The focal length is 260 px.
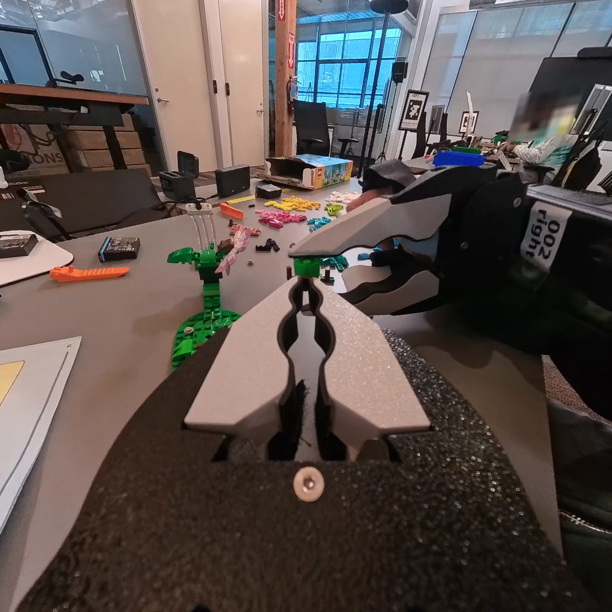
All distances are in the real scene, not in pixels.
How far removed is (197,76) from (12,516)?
5.023 m

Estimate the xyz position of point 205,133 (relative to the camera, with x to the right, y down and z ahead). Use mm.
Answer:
(-1571, -2696, 4011)

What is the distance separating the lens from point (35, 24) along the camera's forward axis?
2.412 meters

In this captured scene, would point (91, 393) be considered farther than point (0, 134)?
No

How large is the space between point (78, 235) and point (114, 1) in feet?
13.845

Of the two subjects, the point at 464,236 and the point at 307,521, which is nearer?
the point at 307,521

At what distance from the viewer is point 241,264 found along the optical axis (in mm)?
354

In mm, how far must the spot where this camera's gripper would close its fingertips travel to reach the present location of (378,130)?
2109

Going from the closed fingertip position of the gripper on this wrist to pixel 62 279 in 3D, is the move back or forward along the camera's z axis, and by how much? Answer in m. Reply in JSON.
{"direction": "forward", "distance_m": 0.134}

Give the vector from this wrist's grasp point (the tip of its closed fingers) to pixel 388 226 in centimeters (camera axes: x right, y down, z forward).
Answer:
(4.8, -3.2, -0.1)

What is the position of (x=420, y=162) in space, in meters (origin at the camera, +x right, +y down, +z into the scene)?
(0.906, -1.133, 2.031)

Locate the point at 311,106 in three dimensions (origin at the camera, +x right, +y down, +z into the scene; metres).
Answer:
(0.052, -1.974, 2.547)

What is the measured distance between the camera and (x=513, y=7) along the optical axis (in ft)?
13.857

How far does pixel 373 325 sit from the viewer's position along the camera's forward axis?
0.098 meters

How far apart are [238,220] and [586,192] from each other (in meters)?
5.155

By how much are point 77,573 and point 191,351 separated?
0.174m

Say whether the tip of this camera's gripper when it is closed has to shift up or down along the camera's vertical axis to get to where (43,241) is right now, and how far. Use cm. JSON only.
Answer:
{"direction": "up", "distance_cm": 7.3}

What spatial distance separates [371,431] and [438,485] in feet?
0.057

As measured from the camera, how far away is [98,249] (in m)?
0.357

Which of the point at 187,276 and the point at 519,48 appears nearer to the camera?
the point at 187,276

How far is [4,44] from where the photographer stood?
1.513 m

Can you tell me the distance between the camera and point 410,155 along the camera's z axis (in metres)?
4.966

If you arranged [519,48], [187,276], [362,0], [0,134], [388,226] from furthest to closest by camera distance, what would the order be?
[519,48] > [362,0] > [0,134] > [187,276] > [388,226]

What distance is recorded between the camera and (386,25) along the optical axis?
2.778m

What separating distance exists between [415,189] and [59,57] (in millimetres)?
4317

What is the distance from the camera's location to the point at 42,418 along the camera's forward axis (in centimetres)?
16.4

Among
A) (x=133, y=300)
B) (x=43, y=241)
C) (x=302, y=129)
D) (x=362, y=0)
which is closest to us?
(x=133, y=300)
